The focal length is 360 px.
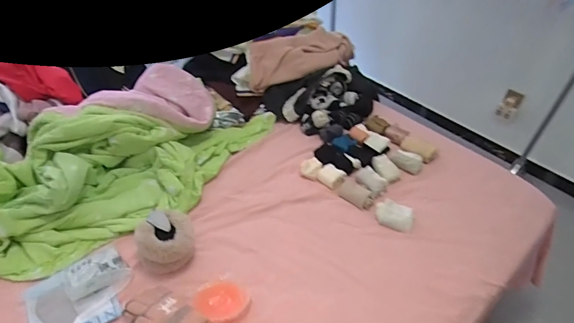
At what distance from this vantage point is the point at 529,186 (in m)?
1.14

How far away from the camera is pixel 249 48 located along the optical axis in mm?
1329

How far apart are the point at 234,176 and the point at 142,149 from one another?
11.71 inches

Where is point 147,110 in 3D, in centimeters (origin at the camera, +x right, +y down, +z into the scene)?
(-44.5, -16.3, 113.8)

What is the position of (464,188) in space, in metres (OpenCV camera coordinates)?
(0.519, 0.080, 1.046)

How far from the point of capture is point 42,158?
40.43 inches

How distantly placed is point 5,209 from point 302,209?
79.4 cm

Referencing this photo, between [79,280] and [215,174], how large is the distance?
0.47 metres

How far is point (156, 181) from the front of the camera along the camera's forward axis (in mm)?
1095

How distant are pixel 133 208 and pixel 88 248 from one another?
153 millimetres

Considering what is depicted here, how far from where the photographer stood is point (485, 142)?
214.2 centimetres

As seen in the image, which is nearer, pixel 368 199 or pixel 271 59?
pixel 368 199

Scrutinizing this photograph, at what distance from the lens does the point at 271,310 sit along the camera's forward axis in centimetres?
84.4

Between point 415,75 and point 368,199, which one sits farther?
point 415,75

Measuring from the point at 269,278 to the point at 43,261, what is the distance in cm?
58.1

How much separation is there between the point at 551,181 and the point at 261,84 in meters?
1.67

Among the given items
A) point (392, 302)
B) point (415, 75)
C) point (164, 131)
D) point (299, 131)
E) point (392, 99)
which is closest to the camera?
point (392, 302)

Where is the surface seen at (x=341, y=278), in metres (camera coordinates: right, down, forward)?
(0.138, 0.294, 0.896)

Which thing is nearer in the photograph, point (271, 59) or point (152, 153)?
point (152, 153)

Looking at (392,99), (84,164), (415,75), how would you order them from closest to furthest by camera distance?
(84,164) < (415,75) < (392,99)

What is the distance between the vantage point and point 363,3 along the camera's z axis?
6.831ft

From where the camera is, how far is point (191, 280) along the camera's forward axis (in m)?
0.89

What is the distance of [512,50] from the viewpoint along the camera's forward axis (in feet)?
5.47
